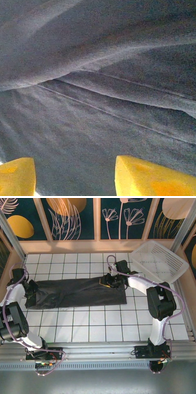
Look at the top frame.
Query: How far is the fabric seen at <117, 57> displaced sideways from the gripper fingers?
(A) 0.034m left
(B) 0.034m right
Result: B
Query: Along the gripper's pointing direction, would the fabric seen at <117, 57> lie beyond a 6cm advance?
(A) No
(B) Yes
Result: B
